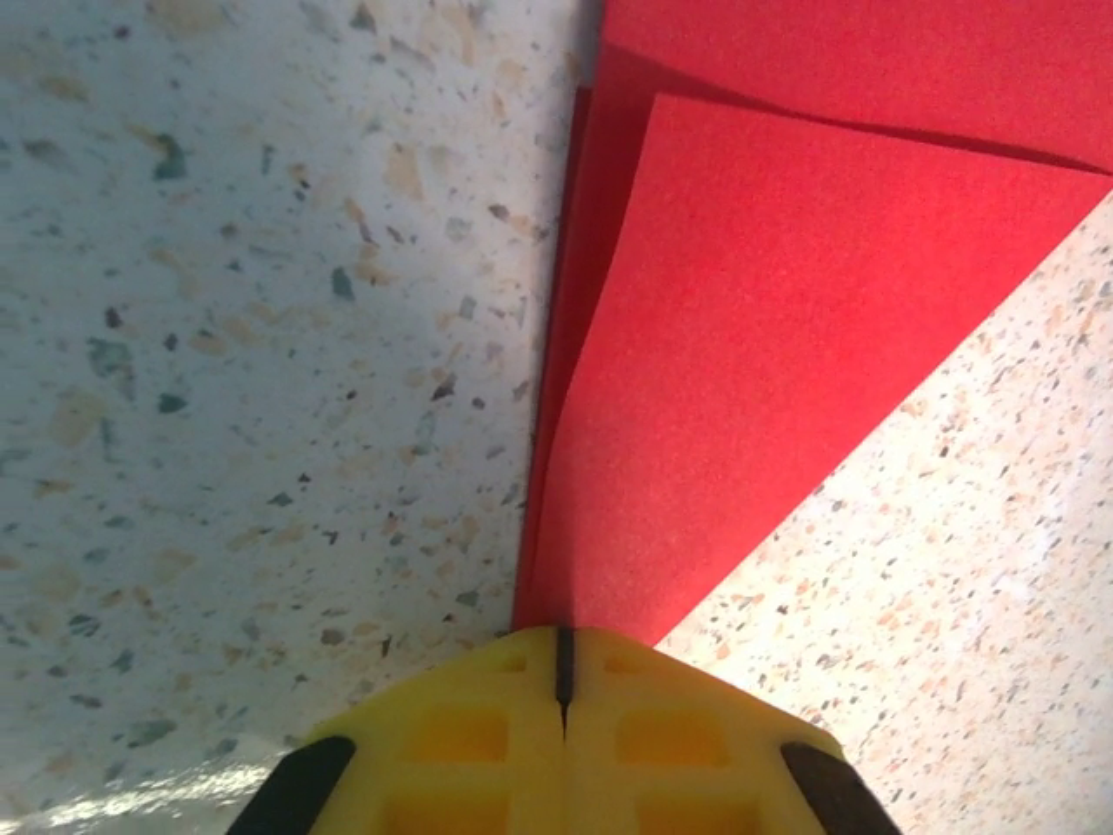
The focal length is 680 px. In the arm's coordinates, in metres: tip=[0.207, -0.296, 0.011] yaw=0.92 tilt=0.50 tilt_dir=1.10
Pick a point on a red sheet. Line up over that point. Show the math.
Red sheet: at (1011, 86)
Where the gripper would land: (556, 653)
Error right in the picture ≈ 0.069 m
Error up in the picture ≈ 0.074 m
Picture right, in the arm's axes = (cos(yaw), sin(yaw)) = (cos(0.92), sin(0.92)) = (0.606, 0.796)
Picture up, in the arm's axes = (-sin(yaw), cos(yaw)) = (-0.796, 0.606)
Move = error right × picture right + error up × picture up = 0.069 × (0.606, 0.796) + 0.074 × (-0.796, 0.606) = (-0.017, 0.100) m
Target = tip + move = (0.207, -0.296) + (-0.017, 0.100) = (0.190, -0.196) m
Distance to move = √((-0.017)² + 0.100²) = 0.101 m
Already lined up (within 0.02 m)? 0.101 ≥ 0.02, so no
